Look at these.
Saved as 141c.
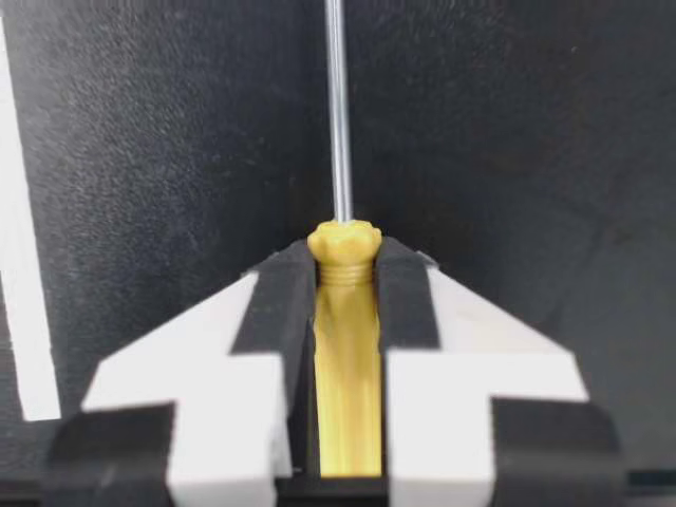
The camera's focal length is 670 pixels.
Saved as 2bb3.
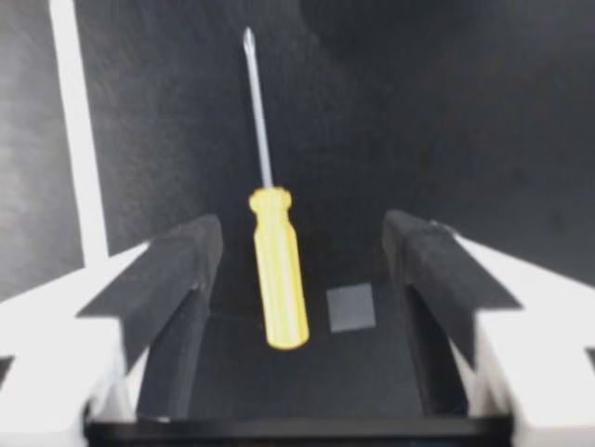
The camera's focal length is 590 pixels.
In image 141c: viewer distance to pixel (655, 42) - 16.4cm
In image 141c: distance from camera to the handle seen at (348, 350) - 12.4cm
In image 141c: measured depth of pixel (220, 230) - 16.6cm
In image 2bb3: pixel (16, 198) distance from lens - 26.2cm
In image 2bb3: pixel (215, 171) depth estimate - 26.6cm
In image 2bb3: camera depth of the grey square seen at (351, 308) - 27.1cm
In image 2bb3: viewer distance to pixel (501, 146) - 27.4cm
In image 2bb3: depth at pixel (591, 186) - 27.7cm
